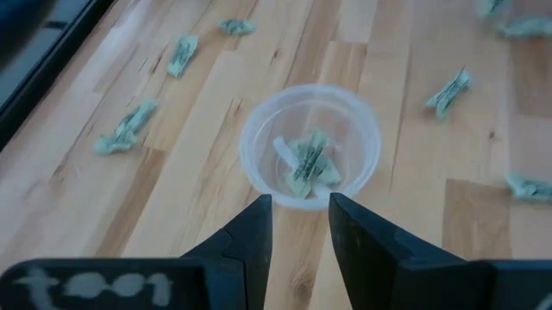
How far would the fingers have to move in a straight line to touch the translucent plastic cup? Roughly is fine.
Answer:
About 15 cm
